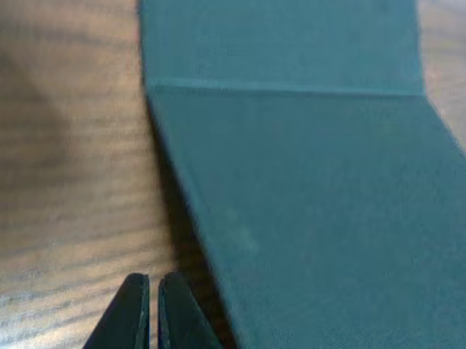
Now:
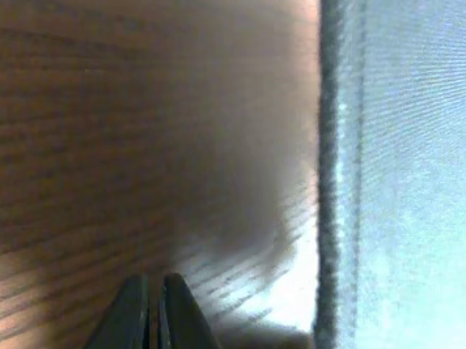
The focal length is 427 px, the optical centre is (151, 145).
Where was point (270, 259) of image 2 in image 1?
hidden
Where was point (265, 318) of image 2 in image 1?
hidden
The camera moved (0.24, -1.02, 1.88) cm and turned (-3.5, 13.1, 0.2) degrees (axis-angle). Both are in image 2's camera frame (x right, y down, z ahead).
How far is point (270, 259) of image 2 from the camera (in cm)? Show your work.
Match in image 1: hidden, so can't triangulate
Estimated depth ≈ 23.0 cm
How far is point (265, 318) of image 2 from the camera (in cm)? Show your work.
Match in image 1: hidden, so can't triangulate
Estimated depth ≈ 22.4 cm
